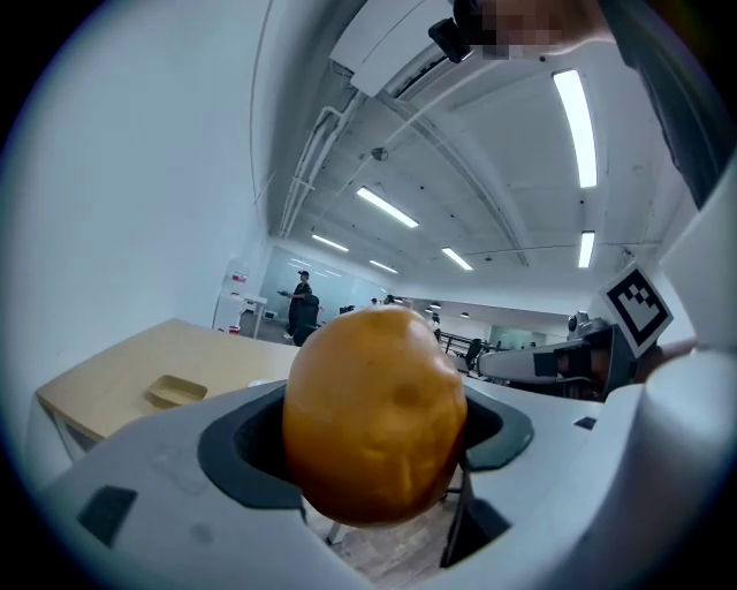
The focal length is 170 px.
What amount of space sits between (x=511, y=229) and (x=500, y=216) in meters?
0.638

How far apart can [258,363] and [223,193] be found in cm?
120.1

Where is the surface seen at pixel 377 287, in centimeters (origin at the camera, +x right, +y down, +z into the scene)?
(24.3, -25.7, 602.5)

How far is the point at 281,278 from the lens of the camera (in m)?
4.916

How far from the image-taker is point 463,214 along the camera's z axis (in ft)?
10.262

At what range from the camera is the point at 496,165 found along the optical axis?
166.7cm

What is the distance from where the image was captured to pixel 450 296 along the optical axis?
16.707 ft

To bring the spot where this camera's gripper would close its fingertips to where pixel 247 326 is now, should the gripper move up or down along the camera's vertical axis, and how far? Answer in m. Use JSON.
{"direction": "down", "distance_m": 0.651}

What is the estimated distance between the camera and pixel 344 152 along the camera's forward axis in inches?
93.17

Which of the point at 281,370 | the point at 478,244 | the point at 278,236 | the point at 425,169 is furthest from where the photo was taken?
the point at 278,236

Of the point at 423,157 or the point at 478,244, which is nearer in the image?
the point at 423,157

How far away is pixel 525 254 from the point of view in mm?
3257

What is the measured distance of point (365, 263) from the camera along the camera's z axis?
592.4 centimetres

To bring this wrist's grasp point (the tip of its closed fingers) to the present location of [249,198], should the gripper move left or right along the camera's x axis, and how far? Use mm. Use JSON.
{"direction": "left", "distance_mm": 1359}

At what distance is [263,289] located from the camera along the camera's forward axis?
470.1 centimetres

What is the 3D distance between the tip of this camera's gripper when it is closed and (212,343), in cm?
104.4

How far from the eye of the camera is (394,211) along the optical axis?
8.271 feet

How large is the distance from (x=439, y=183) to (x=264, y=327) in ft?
15.606

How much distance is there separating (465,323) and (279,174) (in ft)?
23.246

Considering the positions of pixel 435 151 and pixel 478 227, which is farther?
pixel 478 227

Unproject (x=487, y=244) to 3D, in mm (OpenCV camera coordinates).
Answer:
(2918, -1245, 3762)

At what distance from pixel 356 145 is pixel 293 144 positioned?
989 mm

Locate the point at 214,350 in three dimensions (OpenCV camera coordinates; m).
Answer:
(-0.751, 0.271, 0.655)

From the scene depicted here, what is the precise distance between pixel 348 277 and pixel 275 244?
2513 millimetres

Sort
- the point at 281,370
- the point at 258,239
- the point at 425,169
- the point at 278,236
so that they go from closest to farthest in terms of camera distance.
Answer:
the point at 281,370, the point at 425,169, the point at 258,239, the point at 278,236

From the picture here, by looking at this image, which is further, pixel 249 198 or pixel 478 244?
pixel 478 244

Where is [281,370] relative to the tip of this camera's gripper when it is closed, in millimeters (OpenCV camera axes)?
(-439, 316, 646)
